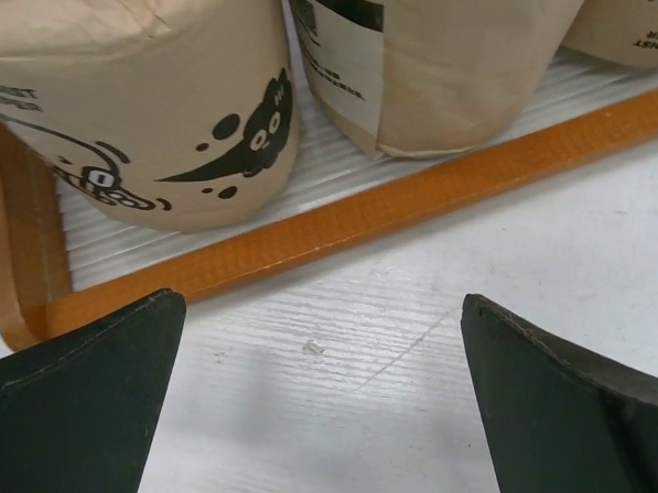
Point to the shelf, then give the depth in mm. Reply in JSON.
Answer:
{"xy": [423, 190], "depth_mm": 199}

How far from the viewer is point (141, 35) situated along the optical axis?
10.3 centimetres

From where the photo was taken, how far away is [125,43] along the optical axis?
0.340 feet

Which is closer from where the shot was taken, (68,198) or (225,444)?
(225,444)

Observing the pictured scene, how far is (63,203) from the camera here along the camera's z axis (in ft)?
0.774

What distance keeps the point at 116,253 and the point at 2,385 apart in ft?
0.517

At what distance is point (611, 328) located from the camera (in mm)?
198

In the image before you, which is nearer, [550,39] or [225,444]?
[550,39]

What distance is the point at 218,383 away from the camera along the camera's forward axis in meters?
0.207

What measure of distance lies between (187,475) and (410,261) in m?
0.131

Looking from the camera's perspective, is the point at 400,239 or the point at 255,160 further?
the point at 400,239

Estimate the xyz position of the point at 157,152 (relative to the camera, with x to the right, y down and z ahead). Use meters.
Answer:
(-0.051, -0.028, 0.142)

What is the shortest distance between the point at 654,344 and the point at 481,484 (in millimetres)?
93

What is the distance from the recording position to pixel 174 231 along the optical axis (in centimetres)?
22.1

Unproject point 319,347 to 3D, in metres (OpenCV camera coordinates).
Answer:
(-0.004, 0.044, 0.208)

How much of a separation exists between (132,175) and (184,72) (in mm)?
47

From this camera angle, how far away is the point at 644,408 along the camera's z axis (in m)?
0.061

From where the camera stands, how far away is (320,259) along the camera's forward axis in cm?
22.0

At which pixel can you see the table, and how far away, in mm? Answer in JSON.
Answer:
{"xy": [576, 276], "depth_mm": 206}
